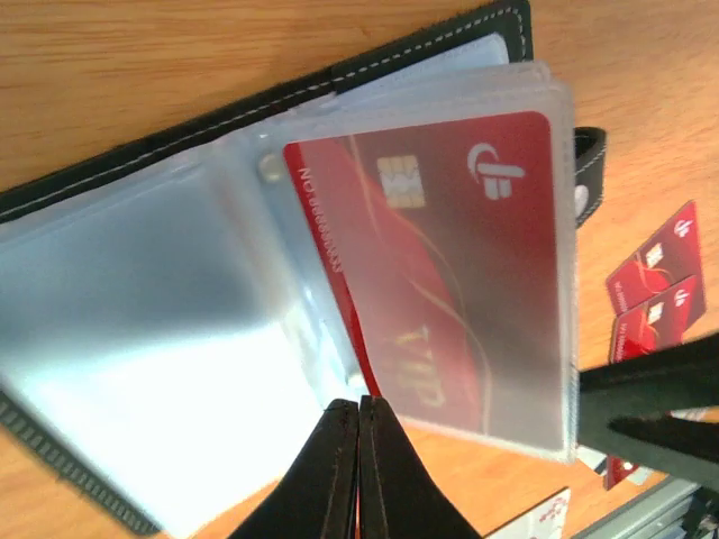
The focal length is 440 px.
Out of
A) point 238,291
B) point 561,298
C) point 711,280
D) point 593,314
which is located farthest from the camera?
point 711,280

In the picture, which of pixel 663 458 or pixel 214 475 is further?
pixel 214 475

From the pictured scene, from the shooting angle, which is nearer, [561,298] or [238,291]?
[561,298]

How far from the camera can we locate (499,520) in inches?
9.26

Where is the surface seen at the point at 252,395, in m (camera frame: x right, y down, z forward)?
(-0.028, 0.035, 0.118)

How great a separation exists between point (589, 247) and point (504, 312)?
10.2cm

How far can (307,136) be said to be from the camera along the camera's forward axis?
94 mm

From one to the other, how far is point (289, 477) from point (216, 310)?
0.052 meters

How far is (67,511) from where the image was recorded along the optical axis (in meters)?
0.120

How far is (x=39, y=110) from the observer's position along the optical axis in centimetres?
8.2

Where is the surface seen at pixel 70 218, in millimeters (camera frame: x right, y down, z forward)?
(-54, -9, 83)

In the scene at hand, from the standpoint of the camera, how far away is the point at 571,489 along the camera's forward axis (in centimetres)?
25.9

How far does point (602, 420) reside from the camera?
10.1cm

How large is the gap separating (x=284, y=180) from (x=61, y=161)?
4.4 cm

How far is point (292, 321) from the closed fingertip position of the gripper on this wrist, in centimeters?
3.2

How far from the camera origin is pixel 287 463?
0.133m

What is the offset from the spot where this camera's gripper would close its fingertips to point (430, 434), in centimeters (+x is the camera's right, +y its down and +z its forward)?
(2.9, 3.4, 8.1)

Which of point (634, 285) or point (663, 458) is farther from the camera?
point (634, 285)

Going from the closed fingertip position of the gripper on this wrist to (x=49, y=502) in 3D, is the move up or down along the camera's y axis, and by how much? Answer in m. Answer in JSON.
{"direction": "down", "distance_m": 0.029}

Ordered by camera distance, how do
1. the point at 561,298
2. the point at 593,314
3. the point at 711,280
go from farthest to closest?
the point at 711,280 > the point at 593,314 > the point at 561,298

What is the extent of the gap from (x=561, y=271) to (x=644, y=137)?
4.43 inches

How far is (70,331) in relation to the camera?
0.091 m

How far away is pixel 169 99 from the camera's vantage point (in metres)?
0.090

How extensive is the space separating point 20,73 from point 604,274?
197 mm

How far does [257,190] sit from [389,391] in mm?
69

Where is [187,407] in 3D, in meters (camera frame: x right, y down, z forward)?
(-0.043, 0.036, 0.111)

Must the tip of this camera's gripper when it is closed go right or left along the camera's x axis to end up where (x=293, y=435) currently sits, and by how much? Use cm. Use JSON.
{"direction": "left", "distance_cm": 1.9}
